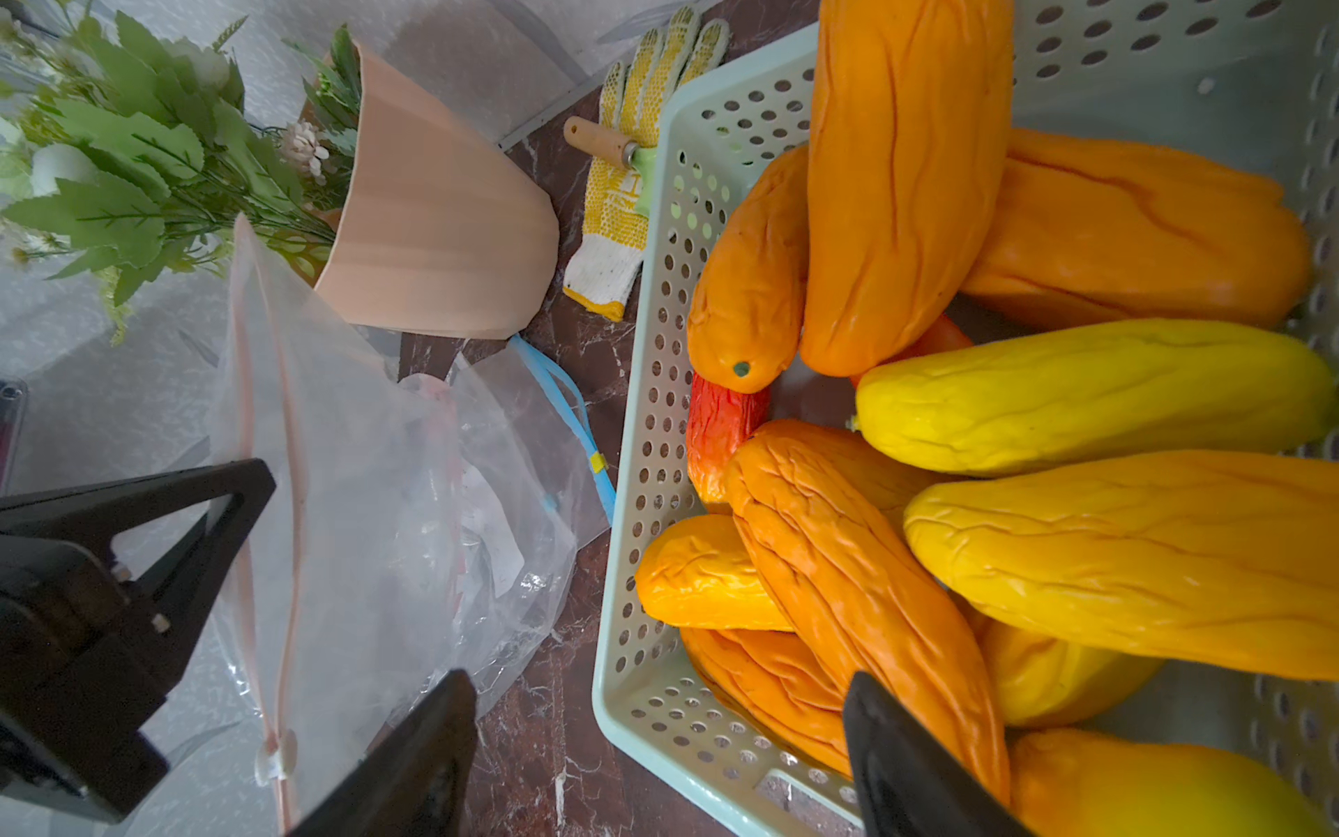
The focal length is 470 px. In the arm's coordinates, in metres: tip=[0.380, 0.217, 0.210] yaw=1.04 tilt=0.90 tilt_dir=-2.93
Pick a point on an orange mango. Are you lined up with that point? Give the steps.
Orange mango: pixel (854, 579)
Spot straight below the gripper: (841, 603)
Error right in the picture: about 0.005 m
Error up in the picture: about 0.009 m
Picture right, in the arm's axes = (cos(yaw), sin(yaw)) = (cos(1.04), sin(1.04)) = (0.506, 0.862)
Picture up, in the arm's axes = (-sin(yaw), cos(yaw)) = (-0.862, 0.506)
Move = error right * picture right + error up * picture up = 0.005 * (0.506, 0.862) + 0.009 * (-0.862, 0.506) = (-0.005, 0.009) m
Target = tip + move = (0.380, 0.217) + (-0.005, 0.009) = (0.375, 0.226) m
Length of the move = sqrt((-0.005)^2 + 0.009^2) = 0.010 m
Lined up (within 0.02 m)? 0.010 < 0.02, so yes
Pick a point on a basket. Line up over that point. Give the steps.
Basket: pixel (638, 471)
Spot straight below the gripper: (841, 603)
Error right in the picture: about -0.119 m
Error up in the picture: about 0.049 m
Picture right, in the arm's axes = (cos(yaw), sin(yaw)) = (cos(1.04), sin(1.04)) = (0.506, 0.862)
Picture up, in the arm's axes = (-sin(yaw), cos(yaw)) = (-0.862, 0.506)
Move = error right * picture right + error up * picture up = -0.119 * (0.506, 0.862) + 0.049 * (-0.862, 0.506) = (-0.102, -0.078) m
Target = tip + move = (0.380, 0.217) + (-0.102, -0.078) = (0.278, 0.139) m
Length of the move = sqrt((-0.102)^2 + (-0.078)^2) = 0.128 m
Lined up before moving (within 0.02 m)? 0.128 >= 0.02, so no
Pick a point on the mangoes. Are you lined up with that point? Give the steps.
Mangoes: pixel (1086, 390)
Spot straight below the gripper: (841, 603)
Error right in the picture: about 0.074 m
Error up in the picture: about 0.068 m
Picture right, in the arm's axes = (cos(yaw), sin(yaw)) = (cos(1.04), sin(1.04)) = (0.506, 0.862)
Picture up, in the arm's axes = (-sin(yaw), cos(yaw)) = (-0.862, 0.506)
Move = error right * picture right + error up * picture up = 0.074 * (0.506, 0.862) + 0.068 * (-0.862, 0.506) = (-0.021, 0.098) m
Target = tip + move = (0.380, 0.217) + (-0.021, 0.098) = (0.359, 0.315) m
Length of the move = sqrt((-0.021)^2 + 0.098^2) = 0.100 m
Lined up (within 0.02 m)? 0.100 >= 0.02, so no
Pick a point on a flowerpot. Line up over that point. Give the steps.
Flowerpot: pixel (434, 238)
Spot straight below the gripper: (841, 603)
Error right in the picture: about -0.275 m
Error up in the picture: about 0.213 m
Picture right, in the arm's axes = (cos(yaw), sin(yaw)) = (cos(1.04), sin(1.04)) = (0.506, 0.862)
Picture up, in the arm's axes = (-sin(yaw), cos(yaw)) = (-0.862, 0.506)
Move = error right * picture right + error up * picture up = -0.275 * (0.506, 0.862) + 0.213 * (-0.862, 0.506) = (-0.323, -0.129) m
Target = tip + move = (0.380, 0.217) + (-0.323, -0.129) = (0.057, 0.088) m
Length of the move = sqrt((-0.323)^2 + (-0.129)^2) = 0.348 m
Lined up before moving (within 0.02 m)? 0.348 >= 0.02, so no
